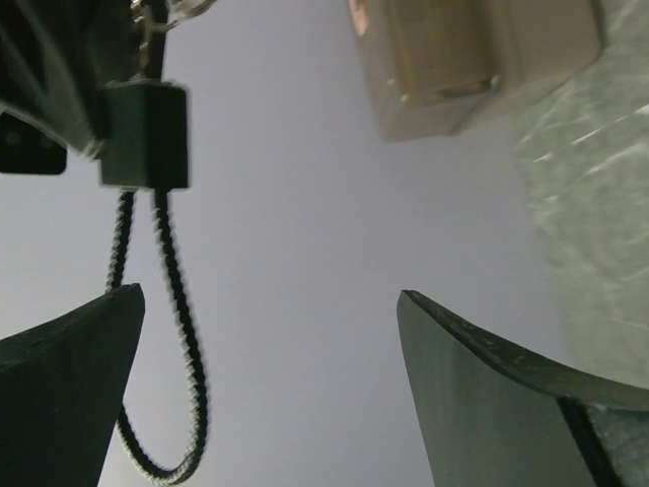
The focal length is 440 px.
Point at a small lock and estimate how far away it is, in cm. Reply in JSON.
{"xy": [145, 149], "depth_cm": 12.5}
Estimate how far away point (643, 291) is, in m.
0.472
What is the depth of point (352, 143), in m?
0.721
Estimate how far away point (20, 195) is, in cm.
68.0
